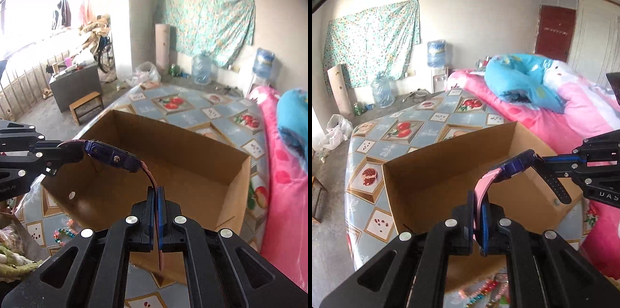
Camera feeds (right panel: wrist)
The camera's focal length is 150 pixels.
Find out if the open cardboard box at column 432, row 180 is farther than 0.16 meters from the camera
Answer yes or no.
yes
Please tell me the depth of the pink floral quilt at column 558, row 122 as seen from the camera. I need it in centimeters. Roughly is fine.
I'd estimate 49 centimeters.
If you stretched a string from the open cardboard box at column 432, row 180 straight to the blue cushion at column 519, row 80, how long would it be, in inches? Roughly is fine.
That's roughly 18 inches.
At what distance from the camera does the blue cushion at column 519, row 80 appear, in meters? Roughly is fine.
I'd say 0.47 meters.
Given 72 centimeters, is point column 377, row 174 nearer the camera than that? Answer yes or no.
yes
